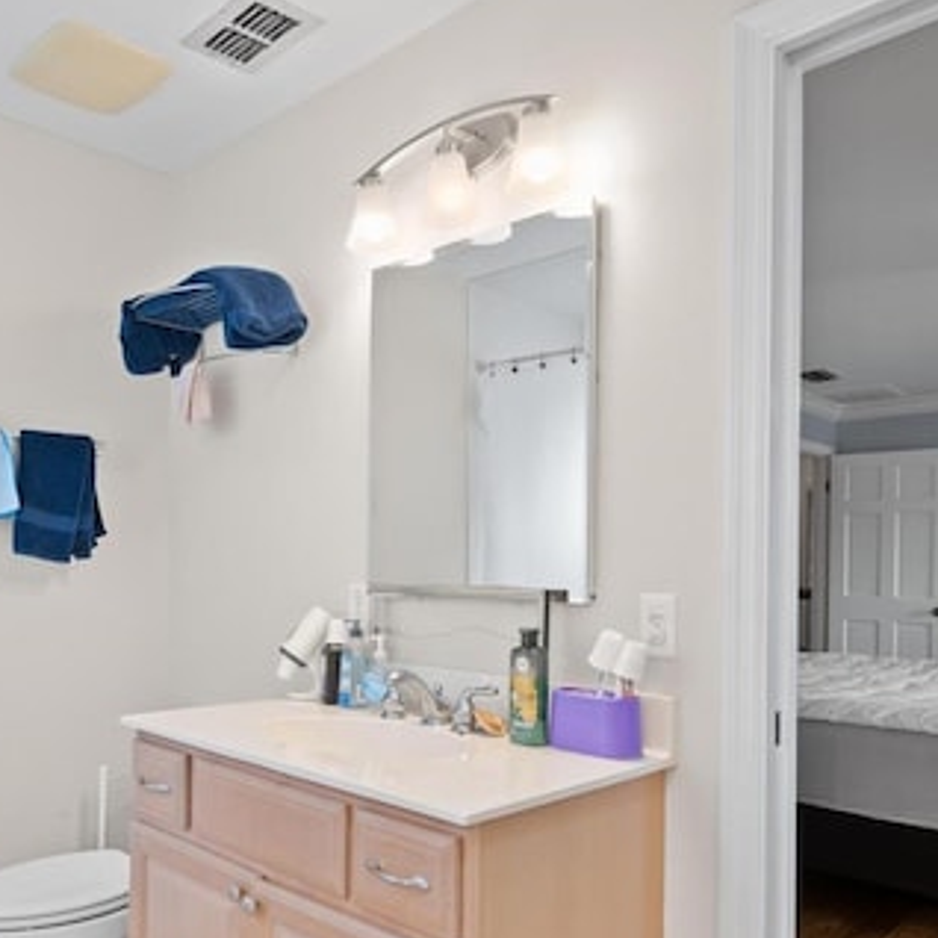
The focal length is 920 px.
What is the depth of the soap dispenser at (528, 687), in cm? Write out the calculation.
Endpoints: (528, 628), (528, 746)
Actual size ≈ 22.5 cm
Size in the image = 746 − 628 = 118 px
Depth = focal length × actual size ÷ size in the image = 920 × 22.5 ÷ 118 = 175.4 cm
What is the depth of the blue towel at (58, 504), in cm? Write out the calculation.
Endpoints: (58, 432), (58, 563)
Actual size ≈ 37.9 cm
Size in the image = 563 − 432 = 131 px
Depth = focal length × actual size ÷ size in the image = 920 × 37.9 ÷ 131 = 266.2 cm
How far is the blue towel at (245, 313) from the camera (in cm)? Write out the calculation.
Endpoints: (181, 285), (292, 285)
Actual size ≈ 27.6 cm
Size in the image = 292 − 181 = 111 px
Depth = focal length × actual size ÷ size in the image = 920 × 27.6 ÷ 111 = 228.8 cm
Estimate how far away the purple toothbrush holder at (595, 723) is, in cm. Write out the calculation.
Endpoints: (548, 723), (643, 723)
Actual size ≈ 17.0 cm
Size in the image = 643 − 548 = 95 px
Depth = focal length × actual size ÷ size in the image = 920 × 17.0 ÷ 95 = 164.6 cm
